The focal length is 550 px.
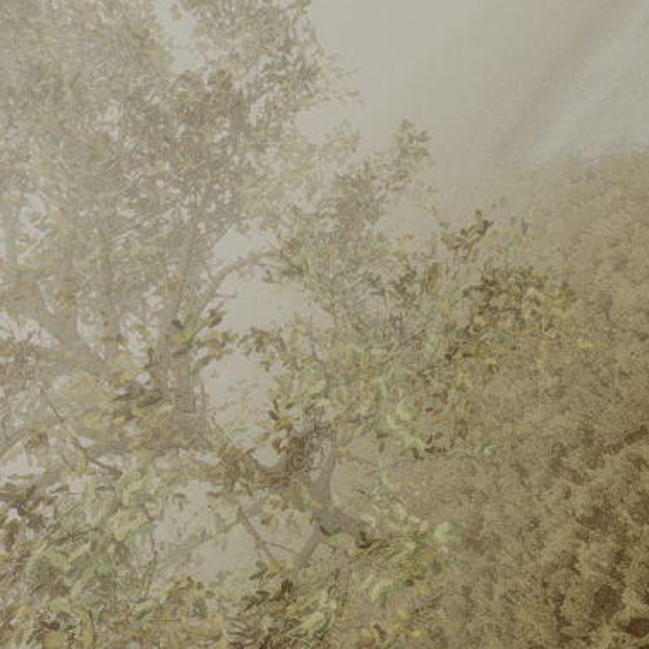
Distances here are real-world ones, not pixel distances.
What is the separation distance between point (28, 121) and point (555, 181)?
467 inches

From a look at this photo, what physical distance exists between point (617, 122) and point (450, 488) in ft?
36.0

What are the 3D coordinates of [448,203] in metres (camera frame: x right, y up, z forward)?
(4.43, 4.23, 18.84)

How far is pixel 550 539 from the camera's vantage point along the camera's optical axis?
7657 millimetres

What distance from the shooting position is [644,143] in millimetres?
12460

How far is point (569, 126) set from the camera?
1626 cm

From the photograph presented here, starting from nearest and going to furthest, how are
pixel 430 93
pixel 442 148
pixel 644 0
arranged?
1. pixel 644 0
2. pixel 442 148
3. pixel 430 93

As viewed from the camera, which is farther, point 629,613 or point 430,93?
point 430,93

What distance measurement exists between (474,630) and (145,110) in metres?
8.53

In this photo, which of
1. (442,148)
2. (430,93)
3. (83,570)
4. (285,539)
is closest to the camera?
(83,570)

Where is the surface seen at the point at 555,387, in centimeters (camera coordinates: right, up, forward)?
(430, -115, 981)

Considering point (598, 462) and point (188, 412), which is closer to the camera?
point (188, 412)

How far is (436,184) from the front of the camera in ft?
69.6

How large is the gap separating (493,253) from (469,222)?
2.93 m

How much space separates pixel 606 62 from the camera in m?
16.9

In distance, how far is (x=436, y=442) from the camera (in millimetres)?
11225

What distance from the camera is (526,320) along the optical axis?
22.8 feet

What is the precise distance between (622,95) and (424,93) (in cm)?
2138

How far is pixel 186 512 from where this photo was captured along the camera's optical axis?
21.1 m

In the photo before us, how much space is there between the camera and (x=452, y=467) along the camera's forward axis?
415 inches

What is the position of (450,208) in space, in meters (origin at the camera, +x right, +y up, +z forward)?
(4.37, 3.95, 18.36)

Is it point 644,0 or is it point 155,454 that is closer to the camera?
point 155,454
